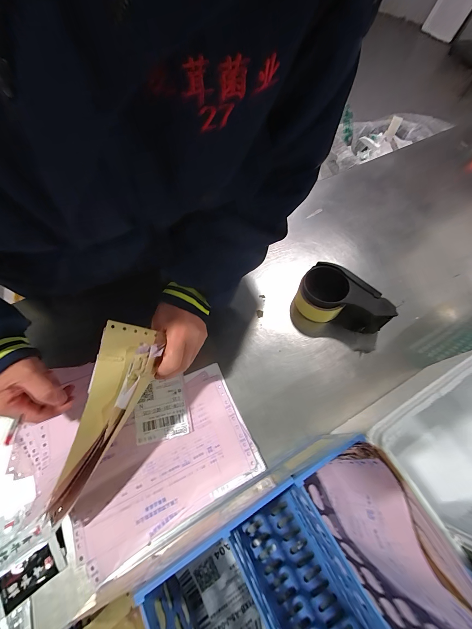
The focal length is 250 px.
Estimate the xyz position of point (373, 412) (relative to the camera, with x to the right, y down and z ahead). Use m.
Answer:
(0.262, 0.187, 0.482)

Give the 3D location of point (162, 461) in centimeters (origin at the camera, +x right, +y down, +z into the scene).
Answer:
(-10.3, 20.5, 35.3)

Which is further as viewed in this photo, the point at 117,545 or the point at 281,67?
the point at 117,545

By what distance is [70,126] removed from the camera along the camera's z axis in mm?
123

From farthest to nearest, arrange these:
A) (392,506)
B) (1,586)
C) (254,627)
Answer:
(1,586) → (254,627) → (392,506)

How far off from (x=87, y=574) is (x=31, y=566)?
0.213 ft

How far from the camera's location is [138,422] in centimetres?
37.2

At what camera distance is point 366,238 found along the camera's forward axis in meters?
0.559

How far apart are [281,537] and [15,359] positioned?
38.9cm

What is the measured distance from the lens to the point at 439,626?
22.1 cm

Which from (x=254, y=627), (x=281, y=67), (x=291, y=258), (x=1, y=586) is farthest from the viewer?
(x=291, y=258)

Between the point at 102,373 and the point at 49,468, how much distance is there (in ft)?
0.569

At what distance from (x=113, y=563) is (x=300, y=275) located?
521 millimetres

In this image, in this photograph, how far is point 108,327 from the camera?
28.1 centimetres

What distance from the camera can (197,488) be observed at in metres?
0.339

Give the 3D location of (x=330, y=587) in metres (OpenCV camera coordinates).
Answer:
(0.112, 0.321, 0.298)

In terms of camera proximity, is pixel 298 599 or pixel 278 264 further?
pixel 278 264

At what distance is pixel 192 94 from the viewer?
0.462 ft

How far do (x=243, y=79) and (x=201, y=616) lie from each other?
48.6cm

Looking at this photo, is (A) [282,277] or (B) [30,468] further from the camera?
(A) [282,277]

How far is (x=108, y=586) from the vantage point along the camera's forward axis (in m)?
0.287

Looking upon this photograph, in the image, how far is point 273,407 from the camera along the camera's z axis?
0.400 m

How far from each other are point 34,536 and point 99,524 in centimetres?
7.4
